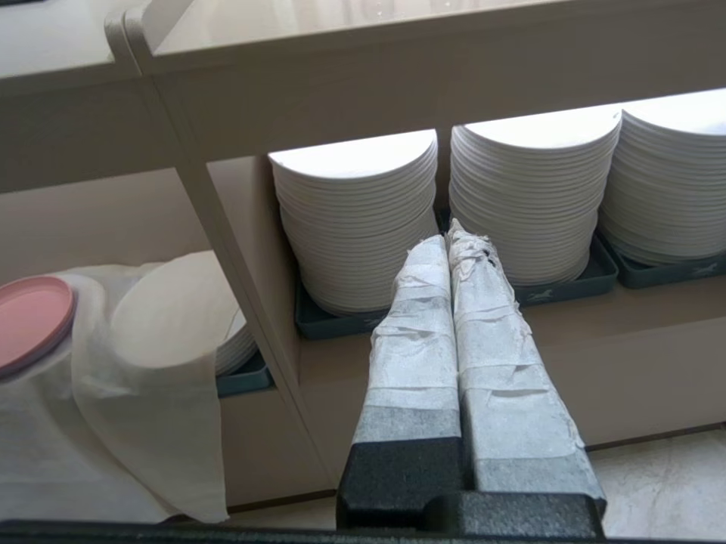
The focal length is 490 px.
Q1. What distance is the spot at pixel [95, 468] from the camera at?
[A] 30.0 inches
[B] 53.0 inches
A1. A

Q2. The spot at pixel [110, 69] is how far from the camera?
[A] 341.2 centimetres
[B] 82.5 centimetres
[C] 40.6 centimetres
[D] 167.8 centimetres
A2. C

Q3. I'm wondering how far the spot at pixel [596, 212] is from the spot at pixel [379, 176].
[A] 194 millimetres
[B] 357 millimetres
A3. B

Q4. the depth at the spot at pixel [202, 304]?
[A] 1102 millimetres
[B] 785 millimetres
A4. B

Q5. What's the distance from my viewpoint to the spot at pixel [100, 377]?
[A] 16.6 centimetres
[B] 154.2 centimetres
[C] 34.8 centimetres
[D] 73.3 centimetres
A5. D

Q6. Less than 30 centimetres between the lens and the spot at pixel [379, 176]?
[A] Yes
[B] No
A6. B

